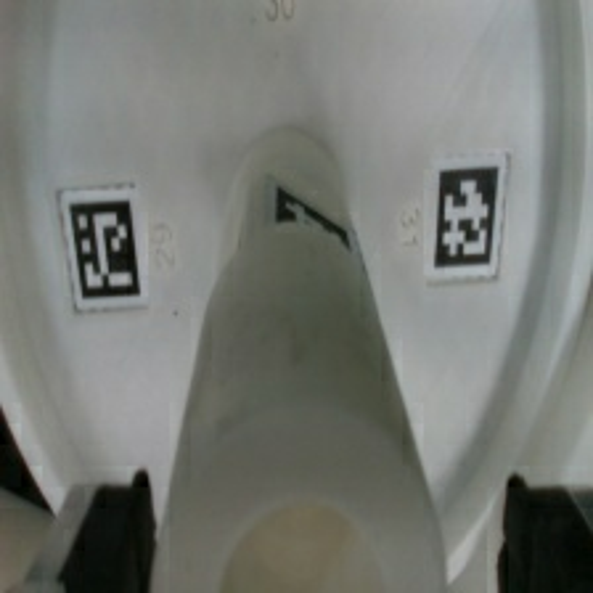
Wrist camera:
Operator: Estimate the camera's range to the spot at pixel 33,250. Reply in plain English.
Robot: From where the picture was taken, the spot at pixel 33,250 is about 5.4 in away.
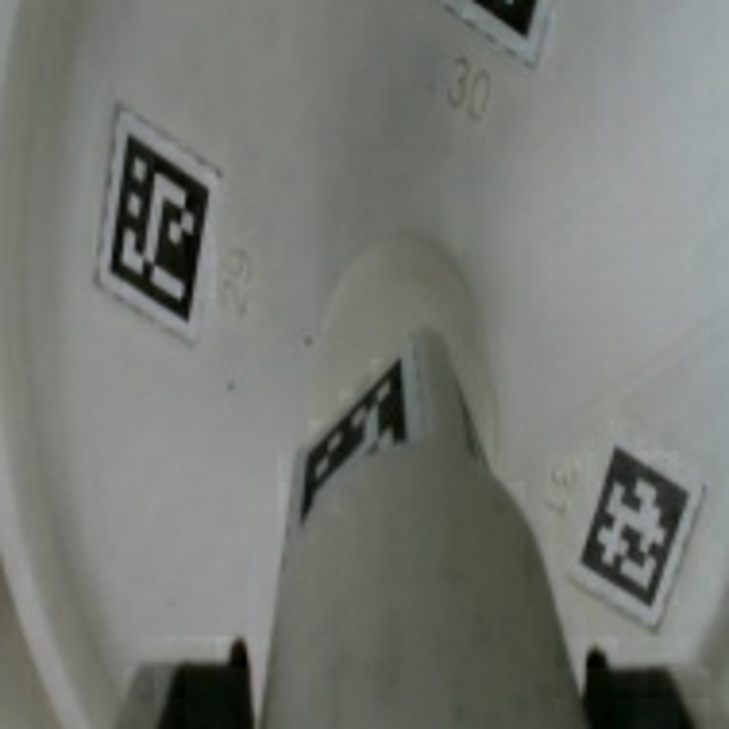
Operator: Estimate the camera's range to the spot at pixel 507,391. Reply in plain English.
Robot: From where the picture was taken, the spot at pixel 507,391 is about 5.7 in away.
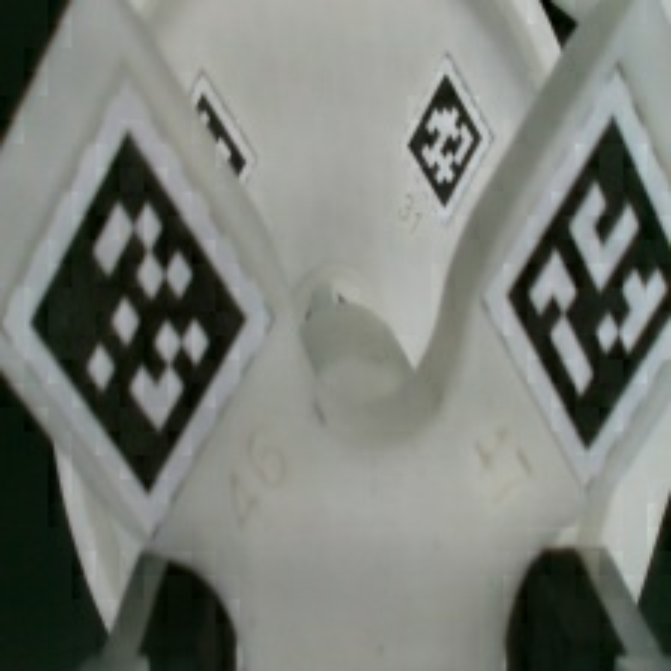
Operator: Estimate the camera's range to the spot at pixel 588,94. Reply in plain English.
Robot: From where the picture was taken, the spot at pixel 588,94 is about 2.4 in away.
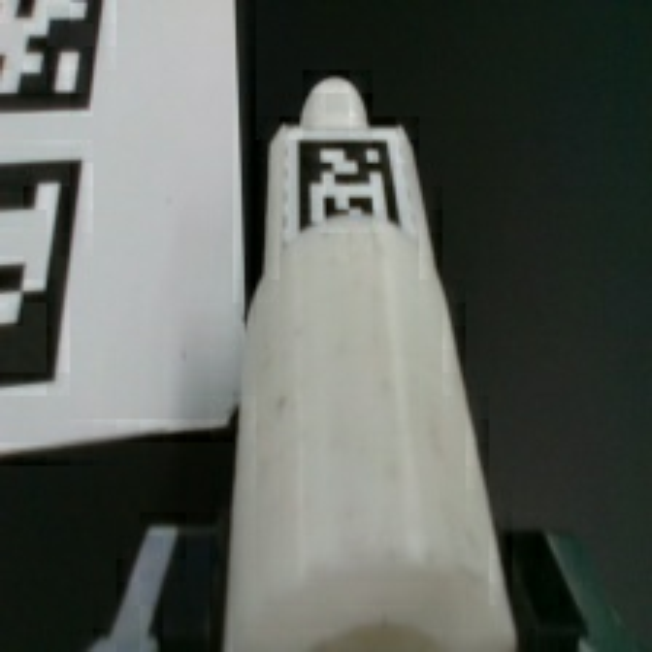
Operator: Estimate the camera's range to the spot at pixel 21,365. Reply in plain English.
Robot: From where the picture was taken, the spot at pixel 21,365 is about 4.7 in away.
